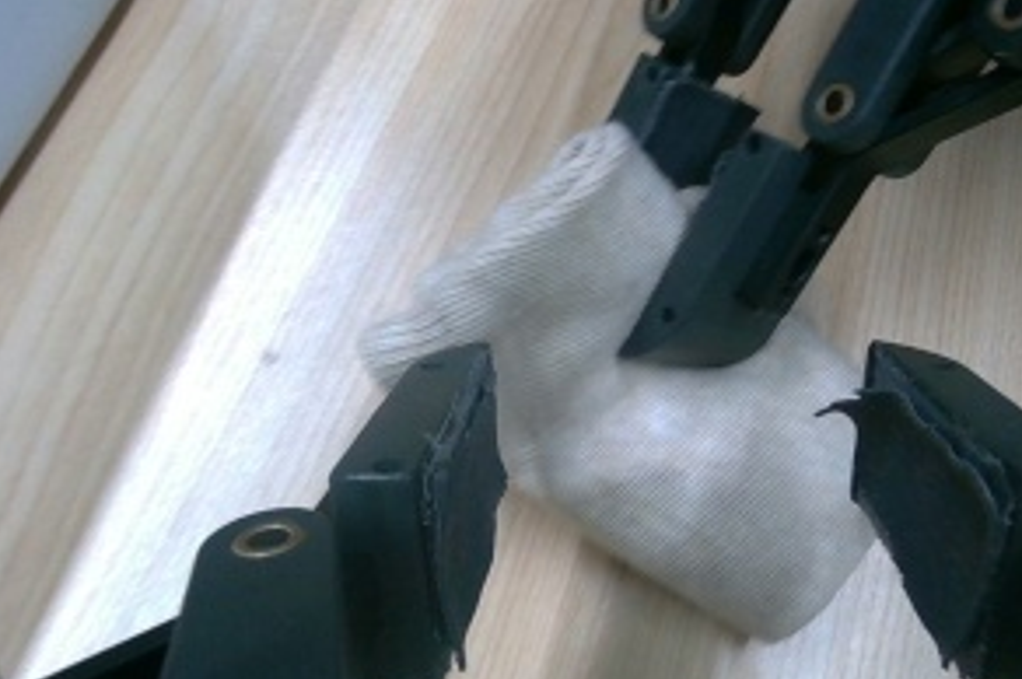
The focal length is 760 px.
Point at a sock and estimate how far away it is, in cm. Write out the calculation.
Location: (670, 456)
Endpoints: (478, 233), (834, 589)
Size in pixels = √((834 - 478)² + (589 - 233)²) = 503 px
Actual size ≈ 8.1 cm
Distance from the camera = focal length × actual size / size in pixels = 760 × 8.1 / 503 = 12.2 cm
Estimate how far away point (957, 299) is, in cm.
16.3
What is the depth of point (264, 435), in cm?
14.0
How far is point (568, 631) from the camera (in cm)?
13.5
